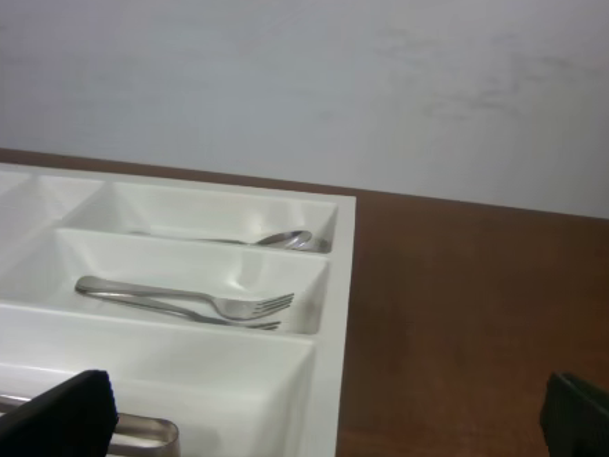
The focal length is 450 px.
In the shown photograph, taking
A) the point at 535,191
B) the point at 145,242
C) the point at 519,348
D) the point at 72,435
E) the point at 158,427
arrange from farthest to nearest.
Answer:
1. the point at 535,191
2. the point at 145,242
3. the point at 519,348
4. the point at 158,427
5. the point at 72,435

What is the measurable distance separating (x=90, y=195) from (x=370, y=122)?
34.5cm

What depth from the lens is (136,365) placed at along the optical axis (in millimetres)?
305

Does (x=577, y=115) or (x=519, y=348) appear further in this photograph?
(x=577, y=115)

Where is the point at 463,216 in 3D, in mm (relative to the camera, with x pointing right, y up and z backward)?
(203, 16, -562)

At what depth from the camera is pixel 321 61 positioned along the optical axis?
0.56 meters

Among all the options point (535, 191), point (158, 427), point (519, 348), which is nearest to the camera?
point (158, 427)

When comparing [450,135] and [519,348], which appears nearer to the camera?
[519,348]

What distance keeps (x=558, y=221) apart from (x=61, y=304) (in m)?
0.56

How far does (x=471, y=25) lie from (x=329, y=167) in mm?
248

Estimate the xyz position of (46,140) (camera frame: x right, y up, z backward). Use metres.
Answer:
(-0.384, 0.132, -0.679)

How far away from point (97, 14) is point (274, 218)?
37.1 centimetres

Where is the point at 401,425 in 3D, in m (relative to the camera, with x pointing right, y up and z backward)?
(0.062, -0.127, -0.285)

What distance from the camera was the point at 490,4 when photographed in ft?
1.64

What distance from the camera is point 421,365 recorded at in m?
0.33

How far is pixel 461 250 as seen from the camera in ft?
1.59

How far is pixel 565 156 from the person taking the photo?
0.56m

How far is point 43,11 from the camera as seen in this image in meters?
0.59

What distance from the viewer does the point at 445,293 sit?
41.3cm

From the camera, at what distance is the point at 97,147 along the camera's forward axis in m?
0.67

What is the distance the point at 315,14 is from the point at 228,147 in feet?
0.69

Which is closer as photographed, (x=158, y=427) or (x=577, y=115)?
(x=158, y=427)

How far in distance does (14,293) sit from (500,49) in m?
0.55
